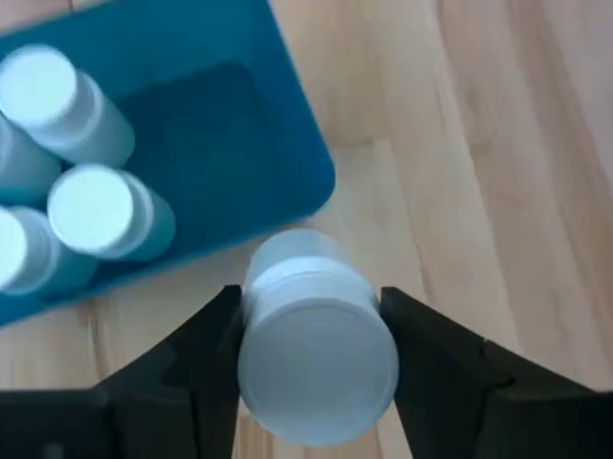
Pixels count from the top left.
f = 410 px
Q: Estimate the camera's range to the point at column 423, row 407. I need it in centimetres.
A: around 8.2 cm
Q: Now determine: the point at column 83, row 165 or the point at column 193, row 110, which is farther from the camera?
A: the point at column 193, row 110
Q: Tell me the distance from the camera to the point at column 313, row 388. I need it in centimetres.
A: around 8.7 cm
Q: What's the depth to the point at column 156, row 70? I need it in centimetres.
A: around 24.0 cm
